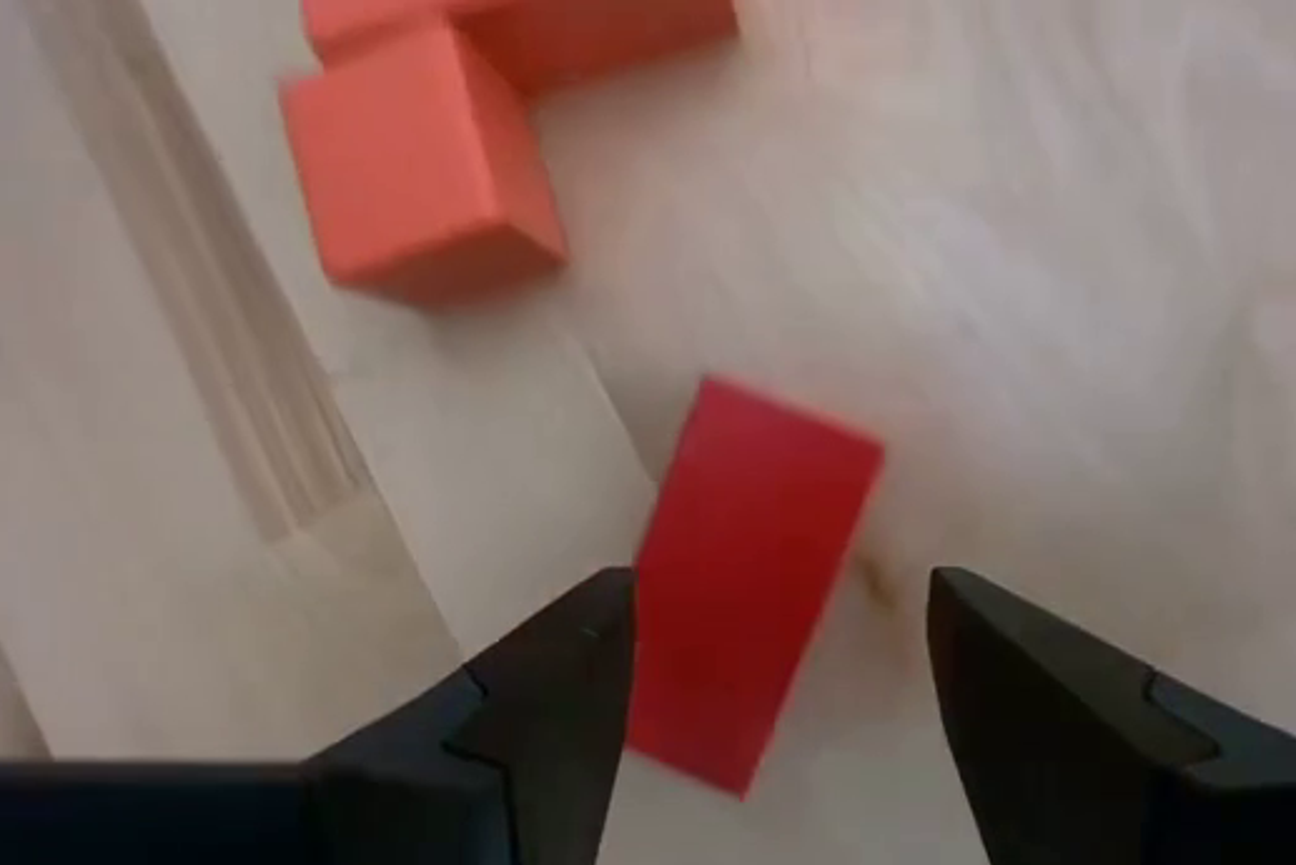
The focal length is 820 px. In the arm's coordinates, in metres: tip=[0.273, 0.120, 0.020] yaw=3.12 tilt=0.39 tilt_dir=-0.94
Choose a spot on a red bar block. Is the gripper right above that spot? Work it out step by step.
Red bar block: at (743, 582)
Going straight down, the gripper lands at: (796, 576)
Error right in the image ≈ -0.008 m
Error up in the image ≈ -0.001 m
Image right, in the arm's axes = (cos(yaw), sin(yaw)) = (cos(3.12), sin(3.12)) = (-1.000, 0.022)
Image up, in the arm's axes = (-sin(yaw), cos(yaw)) = (-0.022, -1.000)
Move = error right × image right + error up × image up = -0.008 × (-1.000, 0.022) + (-0.001) × (-0.022, -1.000) = (0.008, 0.001) m
Goal = tip + move = (0.273, 0.120) + (0.008, 0.001) = (0.281, 0.121) m
Distance to move = √(0.008² + 0.001²) = 0.008 m
Lined up (within 0.02 m)? 0.008 < 0.02, so yes
